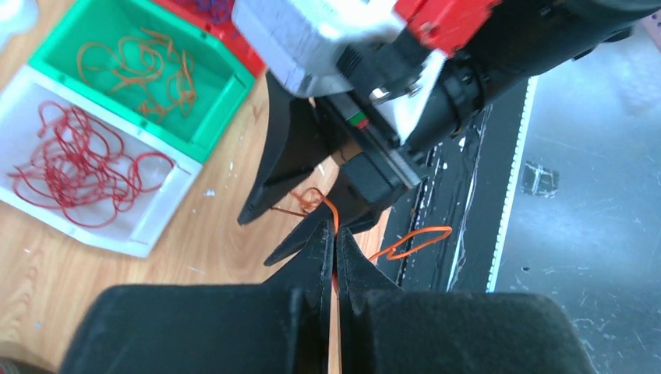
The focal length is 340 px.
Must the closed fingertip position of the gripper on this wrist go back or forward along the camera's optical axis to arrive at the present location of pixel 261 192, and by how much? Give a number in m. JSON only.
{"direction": "forward", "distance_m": 0.057}

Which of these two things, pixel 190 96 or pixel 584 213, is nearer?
pixel 190 96

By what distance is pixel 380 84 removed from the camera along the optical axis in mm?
103

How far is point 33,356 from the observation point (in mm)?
366

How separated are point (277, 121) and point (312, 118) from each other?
0.064 feet

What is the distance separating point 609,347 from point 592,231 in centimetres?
16.3

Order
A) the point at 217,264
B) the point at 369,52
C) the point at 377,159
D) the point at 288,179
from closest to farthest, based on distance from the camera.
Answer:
the point at 369,52 → the point at 377,159 → the point at 288,179 → the point at 217,264

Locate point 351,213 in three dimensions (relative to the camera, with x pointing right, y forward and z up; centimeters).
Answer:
(0.7, 16.1, -1.1)

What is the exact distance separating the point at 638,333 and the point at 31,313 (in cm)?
78.0

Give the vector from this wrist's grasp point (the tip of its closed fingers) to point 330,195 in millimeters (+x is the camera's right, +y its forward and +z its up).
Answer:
(-2, 19, 16)

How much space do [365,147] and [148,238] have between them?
0.319 m

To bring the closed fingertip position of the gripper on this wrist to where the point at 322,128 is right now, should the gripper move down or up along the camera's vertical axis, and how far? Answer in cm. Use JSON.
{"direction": "up", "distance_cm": 5.3}

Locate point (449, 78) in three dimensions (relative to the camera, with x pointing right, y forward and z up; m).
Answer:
(0.056, 0.168, 0.056)

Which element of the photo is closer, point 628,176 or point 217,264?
point 217,264

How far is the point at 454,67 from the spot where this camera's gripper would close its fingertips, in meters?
0.102

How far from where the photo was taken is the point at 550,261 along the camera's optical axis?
46.8 centimetres

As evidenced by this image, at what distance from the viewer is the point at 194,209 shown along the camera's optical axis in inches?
16.06

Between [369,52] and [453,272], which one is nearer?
[369,52]

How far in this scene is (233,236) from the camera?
412 millimetres

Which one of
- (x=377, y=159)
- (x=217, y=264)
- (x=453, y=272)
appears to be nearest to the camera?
(x=377, y=159)

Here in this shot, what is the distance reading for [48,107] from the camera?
1.113 ft

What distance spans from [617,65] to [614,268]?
0.314m

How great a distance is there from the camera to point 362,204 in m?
0.148

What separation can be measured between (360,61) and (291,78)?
0.022 meters

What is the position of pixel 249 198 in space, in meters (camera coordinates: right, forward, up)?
(-0.056, 0.214, -0.005)

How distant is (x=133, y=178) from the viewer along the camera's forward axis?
39.1 centimetres

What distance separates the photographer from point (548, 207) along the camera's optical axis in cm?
47.6
